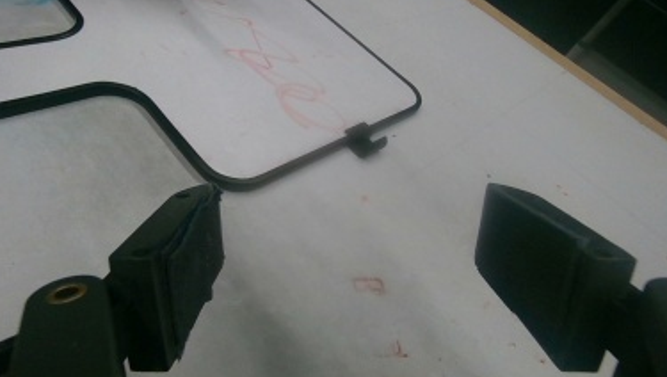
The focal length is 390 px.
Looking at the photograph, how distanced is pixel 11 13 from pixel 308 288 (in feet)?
0.672

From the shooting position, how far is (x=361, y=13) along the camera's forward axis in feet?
1.053

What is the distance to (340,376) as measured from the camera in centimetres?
13.3

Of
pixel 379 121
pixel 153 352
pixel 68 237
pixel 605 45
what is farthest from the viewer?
pixel 605 45

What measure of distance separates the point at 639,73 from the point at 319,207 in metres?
1.680

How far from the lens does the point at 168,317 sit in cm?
6.7

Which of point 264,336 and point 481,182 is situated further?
point 481,182

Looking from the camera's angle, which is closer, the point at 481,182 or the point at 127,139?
the point at 127,139

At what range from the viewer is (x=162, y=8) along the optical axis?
0.230 m

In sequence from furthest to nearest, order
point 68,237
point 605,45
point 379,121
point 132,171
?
1. point 605,45
2. point 379,121
3. point 132,171
4. point 68,237

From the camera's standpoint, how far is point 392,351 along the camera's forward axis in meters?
0.145

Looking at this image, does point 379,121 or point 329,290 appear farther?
point 379,121

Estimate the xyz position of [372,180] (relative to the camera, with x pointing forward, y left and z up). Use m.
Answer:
(0.200, -0.020, 0.004)

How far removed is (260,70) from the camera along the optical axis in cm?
22.2

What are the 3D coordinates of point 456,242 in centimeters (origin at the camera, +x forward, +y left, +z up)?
(19.2, -6.0, -2.7)

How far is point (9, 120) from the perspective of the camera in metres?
0.153

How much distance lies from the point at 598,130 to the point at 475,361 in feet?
0.860

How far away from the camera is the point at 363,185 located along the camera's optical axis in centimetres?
19.6

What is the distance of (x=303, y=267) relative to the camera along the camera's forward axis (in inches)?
6.10

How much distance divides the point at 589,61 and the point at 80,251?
1778mm

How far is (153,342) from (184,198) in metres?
0.034

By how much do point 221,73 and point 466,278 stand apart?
164 mm

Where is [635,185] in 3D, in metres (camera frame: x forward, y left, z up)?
(0.287, -0.219, 0.002)
